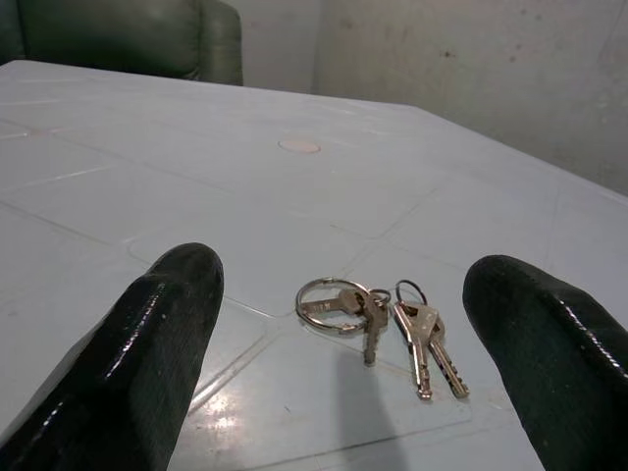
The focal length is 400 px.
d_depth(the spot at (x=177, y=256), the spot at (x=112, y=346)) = 3 cm
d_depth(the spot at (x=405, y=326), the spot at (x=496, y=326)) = 12 cm
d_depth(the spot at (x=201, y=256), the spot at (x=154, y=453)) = 3 cm
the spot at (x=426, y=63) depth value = 102 cm
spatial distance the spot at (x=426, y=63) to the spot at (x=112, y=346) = 110 cm
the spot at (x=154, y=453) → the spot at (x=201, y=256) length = 4 cm
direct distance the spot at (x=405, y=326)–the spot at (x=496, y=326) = 12 cm
